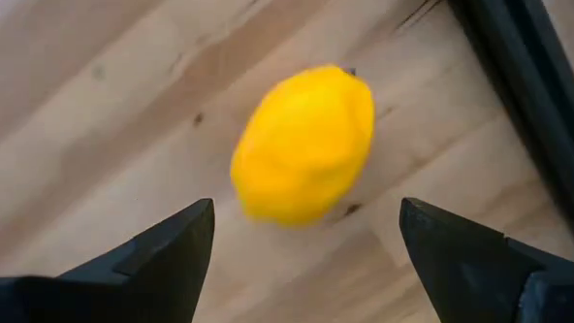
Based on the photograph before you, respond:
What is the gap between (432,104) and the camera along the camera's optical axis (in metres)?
0.16

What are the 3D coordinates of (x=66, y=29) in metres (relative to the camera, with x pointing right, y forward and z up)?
(-0.099, 0.138, 0.059)

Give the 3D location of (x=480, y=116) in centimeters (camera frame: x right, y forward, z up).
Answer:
(9.8, 16.0, 2.3)

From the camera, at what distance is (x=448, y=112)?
0.520ft

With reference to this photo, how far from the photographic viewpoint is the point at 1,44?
0.452ft

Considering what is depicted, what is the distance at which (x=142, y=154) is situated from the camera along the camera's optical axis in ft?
0.51

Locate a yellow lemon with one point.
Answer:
(303,144)

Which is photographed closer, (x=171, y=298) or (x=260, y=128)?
(x=171, y=298)

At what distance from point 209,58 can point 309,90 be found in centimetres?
5.9

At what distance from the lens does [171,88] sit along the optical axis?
148 mm

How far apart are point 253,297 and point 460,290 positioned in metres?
0.13

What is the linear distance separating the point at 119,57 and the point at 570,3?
0.665 ft

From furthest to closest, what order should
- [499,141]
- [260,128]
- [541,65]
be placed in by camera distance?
[499,141] → [541,65] → [260,128]

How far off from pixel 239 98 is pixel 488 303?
0.12 metres

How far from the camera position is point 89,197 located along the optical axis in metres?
0.16

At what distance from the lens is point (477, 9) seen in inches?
5.40

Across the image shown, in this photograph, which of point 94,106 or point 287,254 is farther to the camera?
point 287,254

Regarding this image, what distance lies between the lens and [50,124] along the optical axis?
149 mm
